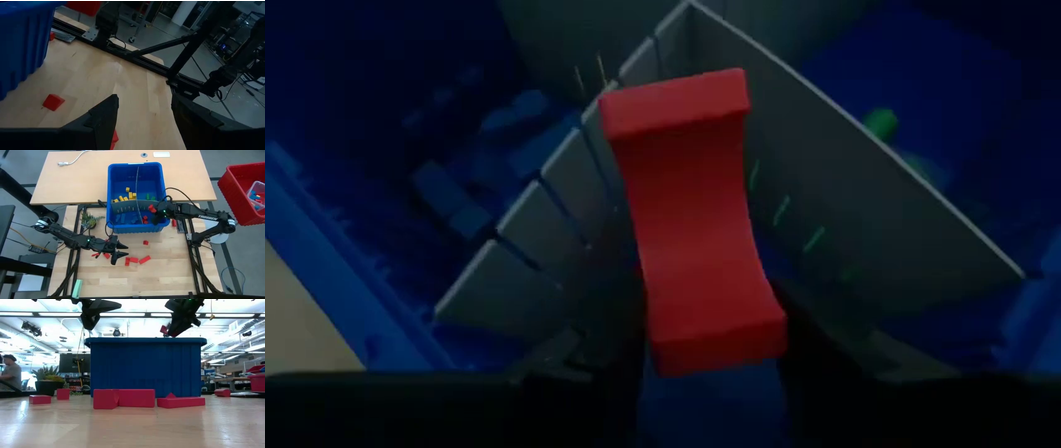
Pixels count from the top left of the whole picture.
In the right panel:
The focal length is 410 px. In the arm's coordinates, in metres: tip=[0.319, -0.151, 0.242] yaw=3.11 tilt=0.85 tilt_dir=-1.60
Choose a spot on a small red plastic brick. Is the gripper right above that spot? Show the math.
Small red plastic brick: pixel (693, 224)
Going straight down, the gripper lands at: (704, 293)
Offset right in the image ~ -0.003 m
Offset up in the image ~ 0.011 m
Image right, in the arm's axes = (cos(yaw), sin(yaw)) = (cos(3.11), sin(3.11)) = (-1.000, 0.032)
Image up, in the arm's axes = (-sin(yaw), cos(yaw)) = (-0.032, -1.000)
Move = offset right * image right + offset up * image up = -0.003 * (-1.000, 0.032) + 0.011 * (-0.032, -1.000) = (0.003, -0.011) m
Goal = tip + move = (0.319, -0.151) + (0.003, -0.011) = (0.322, -0.162) m
Length of the move = sqrt(0.003**2 + (-0.011)**2) = 0.011 m
Lined up (within 0.02 m)? 0.011 < 0.02, so yes
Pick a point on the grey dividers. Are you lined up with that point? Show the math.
Grey dividers: pixel (564, 211)
Going straight down, the gripper lands at: (704, 293)
Offset right in the image ~ -0.064 m
Offset up in the image ~ 0.071 m
Image right, in the arm's axes = (cos(yaw), sin(yaw)) = (cos(3.11), sin(3.11)) = (-1.000, 0.032)
Image up, in the arm's axes = (-sin(yaw), cos(yaw)) = (-0.032, -1.000)
Move = offset right * image right + offset up * image up = -0.064 * (-1.000, 0.032) + 0.071 * (-0.032, -1.000) = (0.062, -0.073) m
Goal = tip + move = (0.319, -0.151) + (0.062, -0.073) = (0.381, -0.224) m
Length of the move = sqrt(0.062**2 + (-0.073)**2) = 0.096 m
Lined up (within 0.02 m)? 0.096 >= 0.02, so no
